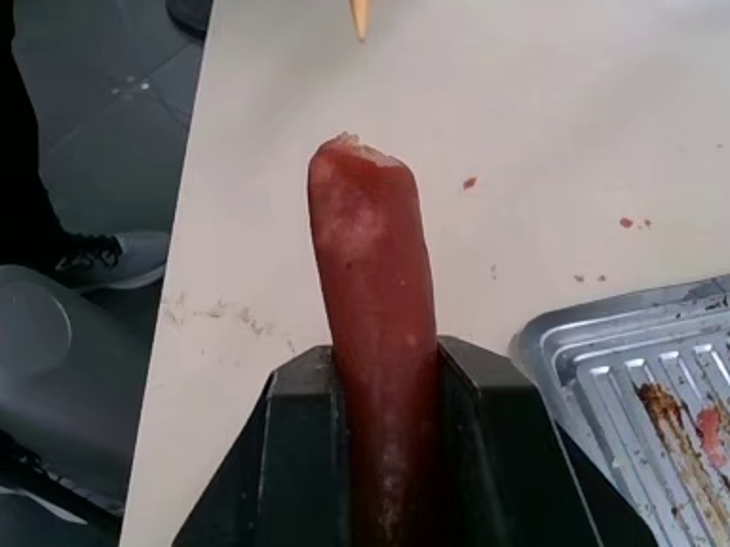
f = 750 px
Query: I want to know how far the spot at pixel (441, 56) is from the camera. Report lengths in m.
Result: Roughly 0.349 m.
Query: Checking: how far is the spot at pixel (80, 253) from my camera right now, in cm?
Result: Approximately 117.3 cm.
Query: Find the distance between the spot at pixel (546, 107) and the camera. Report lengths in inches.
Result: 12.8 in or so.
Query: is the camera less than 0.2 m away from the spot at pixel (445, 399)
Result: Yes.
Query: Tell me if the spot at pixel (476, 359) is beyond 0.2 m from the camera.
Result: No.
